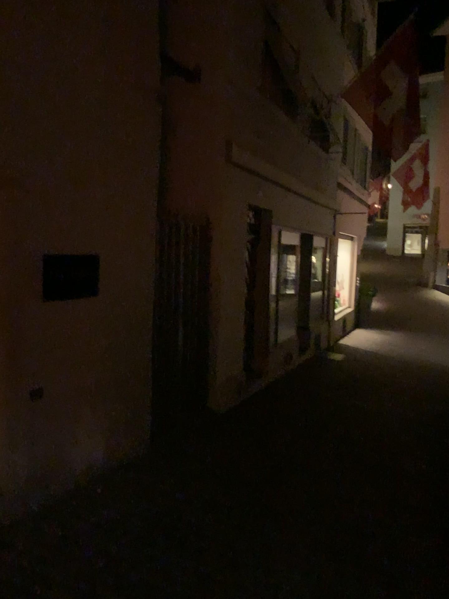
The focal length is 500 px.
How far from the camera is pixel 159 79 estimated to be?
4.02m

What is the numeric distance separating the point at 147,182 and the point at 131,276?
0.78m

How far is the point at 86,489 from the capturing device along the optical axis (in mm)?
3463

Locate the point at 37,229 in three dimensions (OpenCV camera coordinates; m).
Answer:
(-1.16, -0.40, 3.09)

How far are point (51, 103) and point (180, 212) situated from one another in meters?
1.81

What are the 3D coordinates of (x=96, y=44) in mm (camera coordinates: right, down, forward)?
(-869, -1690, 3379)

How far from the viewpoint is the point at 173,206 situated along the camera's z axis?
4.59 m

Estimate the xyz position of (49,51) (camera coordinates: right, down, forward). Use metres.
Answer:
(-1.06, -1.46, 3.01)

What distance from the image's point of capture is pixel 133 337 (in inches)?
161

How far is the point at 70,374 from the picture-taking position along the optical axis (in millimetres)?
3477

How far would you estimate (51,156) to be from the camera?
312 cm

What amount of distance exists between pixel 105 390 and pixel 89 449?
17.4 inches

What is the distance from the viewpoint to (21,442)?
123 inches

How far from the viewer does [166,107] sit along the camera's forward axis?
4.19 meters

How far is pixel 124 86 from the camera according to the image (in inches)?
146
